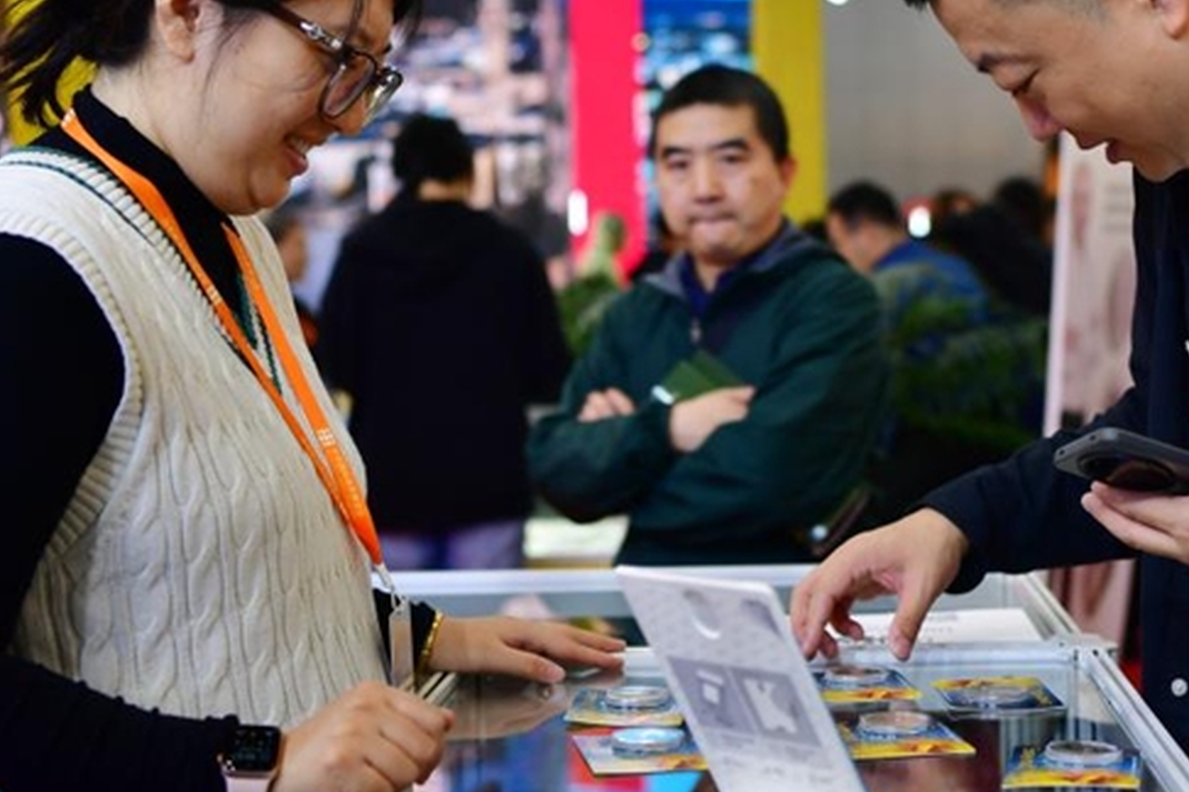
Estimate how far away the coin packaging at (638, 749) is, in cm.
176.6
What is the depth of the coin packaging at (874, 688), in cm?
196.3
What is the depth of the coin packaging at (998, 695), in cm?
191.3
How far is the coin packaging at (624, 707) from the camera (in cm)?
191.3
